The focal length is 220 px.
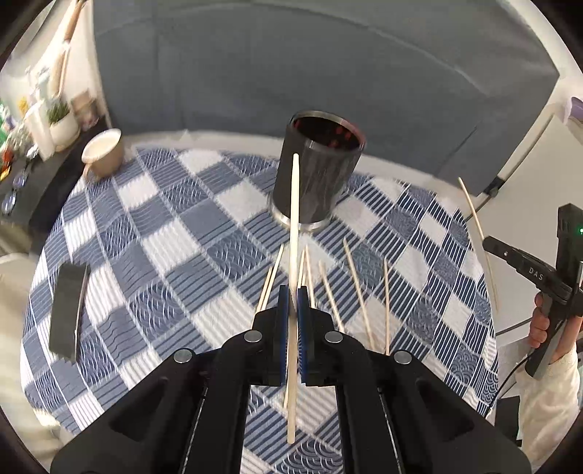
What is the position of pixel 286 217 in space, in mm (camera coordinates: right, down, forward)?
(-7, -32, 368)

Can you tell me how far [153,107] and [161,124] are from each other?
52 mm

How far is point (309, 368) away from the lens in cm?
6.6

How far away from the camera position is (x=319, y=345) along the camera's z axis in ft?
0.249

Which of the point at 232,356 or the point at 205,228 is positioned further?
the point at 205,228

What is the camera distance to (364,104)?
1.306 ft

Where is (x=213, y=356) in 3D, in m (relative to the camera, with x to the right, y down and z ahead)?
(-0.028, 0.044, 0.071)

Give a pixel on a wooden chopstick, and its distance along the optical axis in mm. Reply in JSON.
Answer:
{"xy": [293, 226], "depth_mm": 131}

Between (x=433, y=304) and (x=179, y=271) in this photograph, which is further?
(x=433, y=304)

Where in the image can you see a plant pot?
(60, 124)

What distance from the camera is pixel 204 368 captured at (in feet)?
0.214

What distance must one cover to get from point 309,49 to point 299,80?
71 millimetres

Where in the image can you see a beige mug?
[104, 153]

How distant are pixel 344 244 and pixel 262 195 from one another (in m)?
0.169

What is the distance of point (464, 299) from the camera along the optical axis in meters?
0.362

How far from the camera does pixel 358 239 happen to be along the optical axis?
1.270 ft

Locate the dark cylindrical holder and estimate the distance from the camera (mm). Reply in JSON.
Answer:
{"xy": [317, 175], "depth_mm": 274}

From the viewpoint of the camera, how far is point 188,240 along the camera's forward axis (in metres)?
0.323

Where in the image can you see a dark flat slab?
[67,310]

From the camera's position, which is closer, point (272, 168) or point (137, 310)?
point (137, 310)

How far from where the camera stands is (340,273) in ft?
1.129

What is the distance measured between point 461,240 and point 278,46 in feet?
1.974
